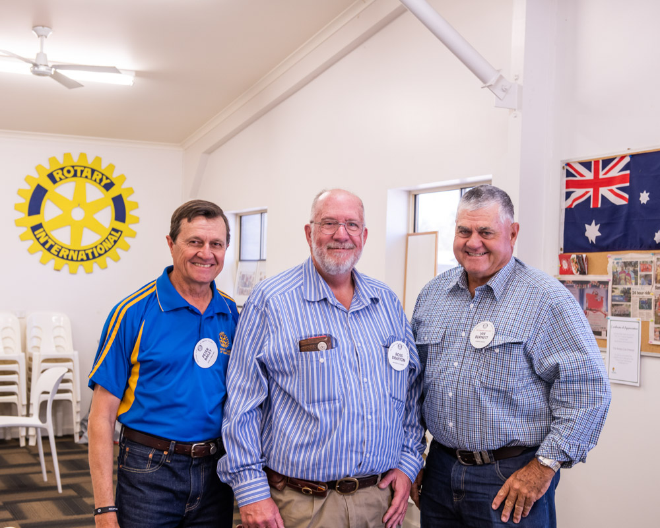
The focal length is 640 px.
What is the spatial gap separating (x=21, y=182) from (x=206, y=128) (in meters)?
2.15

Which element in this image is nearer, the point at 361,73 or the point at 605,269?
the point at 605,269

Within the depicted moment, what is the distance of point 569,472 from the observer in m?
2.87

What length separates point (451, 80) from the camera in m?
3.48

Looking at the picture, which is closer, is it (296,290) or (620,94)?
(296,290)

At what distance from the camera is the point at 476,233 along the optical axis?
1.95 meters

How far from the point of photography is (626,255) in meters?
2.69

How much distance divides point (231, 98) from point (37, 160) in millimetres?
2649

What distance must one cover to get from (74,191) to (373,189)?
175 inches

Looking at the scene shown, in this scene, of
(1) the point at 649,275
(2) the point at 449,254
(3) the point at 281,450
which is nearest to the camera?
(3) the point at 281,450

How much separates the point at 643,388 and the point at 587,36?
154cm

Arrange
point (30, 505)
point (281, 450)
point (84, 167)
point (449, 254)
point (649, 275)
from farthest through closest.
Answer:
1. point (84, 167)
2. point (30, 505)
3. point (449, 254)
4. point (649, 275)
5. point (281, 450)

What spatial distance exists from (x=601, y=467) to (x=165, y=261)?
586 cm

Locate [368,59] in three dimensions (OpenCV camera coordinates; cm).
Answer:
(25, -134, 419)

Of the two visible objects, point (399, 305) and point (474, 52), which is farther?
point (474, 52)

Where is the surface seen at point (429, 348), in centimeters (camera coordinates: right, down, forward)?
(32, 27, 207)

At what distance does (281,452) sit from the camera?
71.2 inches

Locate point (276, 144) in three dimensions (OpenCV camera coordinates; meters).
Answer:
(-0.45, -1.00, 5.41)

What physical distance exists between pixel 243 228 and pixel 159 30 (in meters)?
2.57

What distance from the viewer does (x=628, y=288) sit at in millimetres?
2680

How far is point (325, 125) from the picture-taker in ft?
15.2

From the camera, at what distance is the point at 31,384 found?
649cm

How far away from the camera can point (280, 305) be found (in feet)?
6.16
